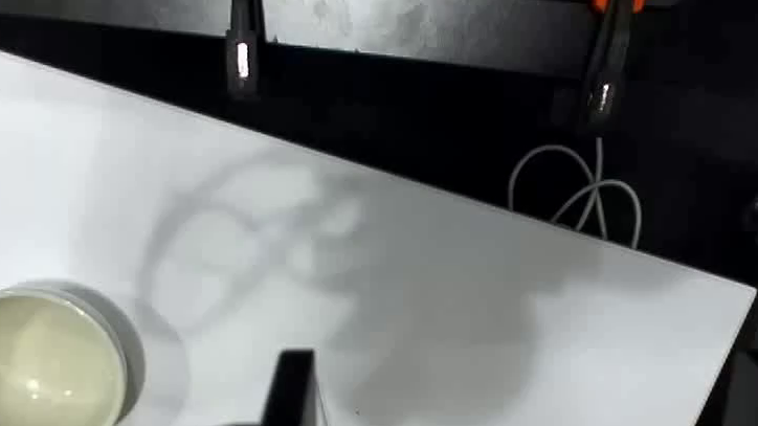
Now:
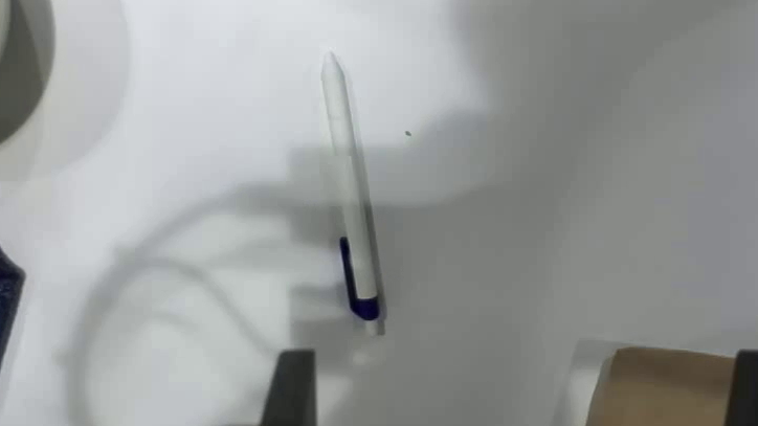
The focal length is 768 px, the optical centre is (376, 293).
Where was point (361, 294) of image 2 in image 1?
out of view
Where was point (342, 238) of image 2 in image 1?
out of view
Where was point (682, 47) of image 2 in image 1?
[504, 356]
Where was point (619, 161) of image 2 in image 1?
[474, 418]
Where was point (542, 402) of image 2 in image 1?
out of view
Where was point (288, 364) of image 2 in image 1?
on the gripper
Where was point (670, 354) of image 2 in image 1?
out of view
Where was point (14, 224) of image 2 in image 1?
out of view
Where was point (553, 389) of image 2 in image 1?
out of view
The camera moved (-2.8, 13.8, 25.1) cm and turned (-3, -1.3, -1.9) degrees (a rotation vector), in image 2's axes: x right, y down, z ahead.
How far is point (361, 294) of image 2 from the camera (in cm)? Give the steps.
In image 1: out of view, so can't triangulate
Depth ≈ 39.7 cm
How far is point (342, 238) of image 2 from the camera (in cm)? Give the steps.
In image 1: out of view, so can't triangulate
Depth ≈ 39.3 cm
